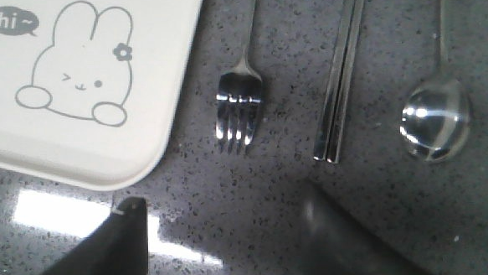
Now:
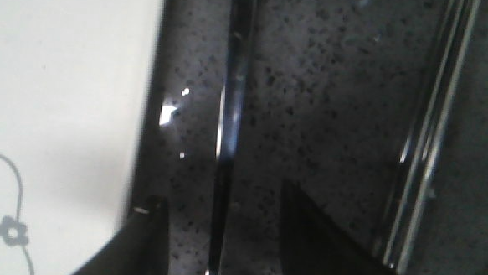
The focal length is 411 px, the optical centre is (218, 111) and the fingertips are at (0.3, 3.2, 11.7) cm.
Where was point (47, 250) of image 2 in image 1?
[142, 62]
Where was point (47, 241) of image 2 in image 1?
[143, 57]
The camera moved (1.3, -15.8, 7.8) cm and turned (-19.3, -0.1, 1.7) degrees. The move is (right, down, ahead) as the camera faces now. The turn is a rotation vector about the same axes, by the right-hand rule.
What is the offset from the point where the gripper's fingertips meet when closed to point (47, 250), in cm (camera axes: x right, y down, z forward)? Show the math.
In image 1: (142, 62)
Lens distortion: small
Corrected for the turn = (142, 62) rotated by (19.3, 0.1, -1.7) degrees = (131, -88)
Shift in y = -88 - 250 = -338 px
Pixels from centre = -88 - 111 = -199 px
Depth = (focal length · move down - pixels from centre · move ahead) / shift = (411 · (-15.8) - (-199) · 7.8) / (-338) = (-6493.8 - (-1552.2)) / (-338) = -4941.6 / (-338) = 14.6 cm
Right of the camera = (x - centre x) · depth / focal length = (47 - 218) · 14.6 / 411 = -6.1 cm
Down from the camera = (y - centre y) · depth / focal length = (250 - 111) · 14.6 / 411 = 4.9 cm
Offset = (right, down, depth) - fingertips = (-6.1, 4.9, 14.6) - (0.3, 3.2, 11.7) = (-6.4, 1.7, 2.9) cm
Would the fingertips close on that exact spot? no
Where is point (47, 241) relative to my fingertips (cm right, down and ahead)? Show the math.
In image 1: (143, 57)
Lens distortion: small
Corrected for the turn = (143, 57) rotated by (19.3, 0.1, -1.7) degrees = (132, -94)
Shift in y = -94 - 241 = -335 px
Pixels from centre = -94 - 111 = -205 px
Depth = (focal length · move down - pixels from centre · move ahead) / shift = (411 · (-15.8) - (-205) · 7.8) / (-335) = (-6493.8 - (-1599)) / (-335) = -4894.8 / (-335) = 14.6 cm
Right of the camera = (x - centre x) · depth / focal length = (47 - 218) · 14.6 / 411 = -6.1 cm
Down from the camera = (y - centre y) · depth / focal length = (241 - 111) · 14.6 / 411 = 4.6 cm
Offset = (right, down, depth) - fingertips = (-6.1, 4.6, 14.6) - (0.3, 3.2, 11.7) = (-6.4, 1.4, 2.9) cm
Would the fingertips close on that exact spot? no
